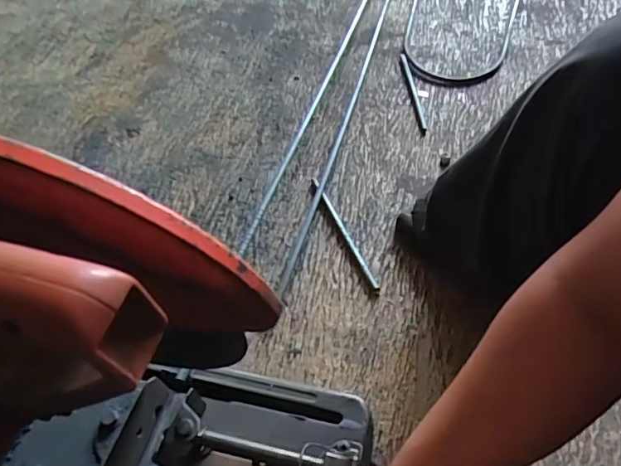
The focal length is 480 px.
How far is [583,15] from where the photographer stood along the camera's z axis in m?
1.13

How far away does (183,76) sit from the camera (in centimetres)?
109.4

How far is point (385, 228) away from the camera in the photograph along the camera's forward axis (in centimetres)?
80.5

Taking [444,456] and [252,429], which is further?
[252,429]

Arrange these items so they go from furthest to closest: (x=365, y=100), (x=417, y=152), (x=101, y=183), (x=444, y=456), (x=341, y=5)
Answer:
(x=341, y=5) > (x=365, y=100) > (x=417, y=152) > (x=444, y=456) > (x=101, y=183)

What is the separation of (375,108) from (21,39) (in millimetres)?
922

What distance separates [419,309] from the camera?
2.330 feet

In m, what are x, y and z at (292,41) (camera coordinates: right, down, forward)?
(-0.042, -0.452, 1.139)

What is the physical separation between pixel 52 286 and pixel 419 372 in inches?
22.00

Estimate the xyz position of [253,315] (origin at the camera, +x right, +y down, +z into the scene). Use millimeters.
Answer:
(-41, 59, 350)

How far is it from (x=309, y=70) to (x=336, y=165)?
29.4cm

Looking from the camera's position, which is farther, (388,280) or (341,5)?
(341,5)

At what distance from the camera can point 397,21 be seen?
45.60 inches

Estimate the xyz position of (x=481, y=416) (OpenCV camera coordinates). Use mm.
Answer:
(117, 126, 321)

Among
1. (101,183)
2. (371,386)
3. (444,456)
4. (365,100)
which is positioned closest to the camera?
(101,183)

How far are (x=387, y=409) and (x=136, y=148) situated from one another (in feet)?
2.24

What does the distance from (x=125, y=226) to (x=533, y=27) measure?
1.14 metres

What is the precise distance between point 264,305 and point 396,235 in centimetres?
47.4

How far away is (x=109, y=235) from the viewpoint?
29.7 centimetres

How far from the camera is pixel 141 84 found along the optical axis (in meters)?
1.08

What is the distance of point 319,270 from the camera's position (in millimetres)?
765

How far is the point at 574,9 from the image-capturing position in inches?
45.08
